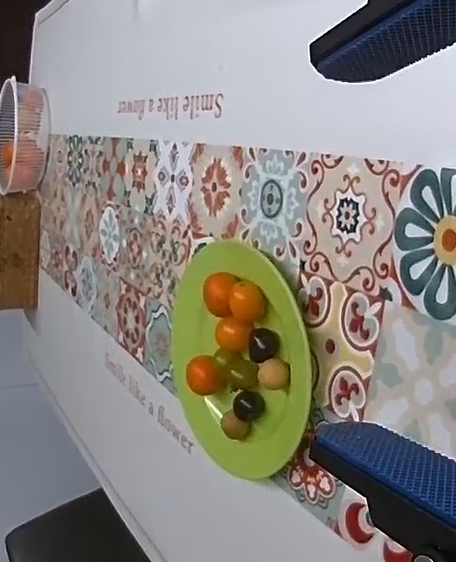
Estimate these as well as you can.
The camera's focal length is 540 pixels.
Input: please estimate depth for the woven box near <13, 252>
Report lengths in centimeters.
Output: 110
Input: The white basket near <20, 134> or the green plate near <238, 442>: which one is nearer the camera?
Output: green plate
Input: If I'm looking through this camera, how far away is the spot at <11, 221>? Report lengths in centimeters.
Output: 108
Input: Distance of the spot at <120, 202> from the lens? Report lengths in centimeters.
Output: 72
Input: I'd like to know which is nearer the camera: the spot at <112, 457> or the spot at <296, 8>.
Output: spot at <296, 8>
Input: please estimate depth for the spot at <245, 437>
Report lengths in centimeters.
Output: 48
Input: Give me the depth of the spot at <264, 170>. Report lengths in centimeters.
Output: 46
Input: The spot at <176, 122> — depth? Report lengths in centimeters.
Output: 58
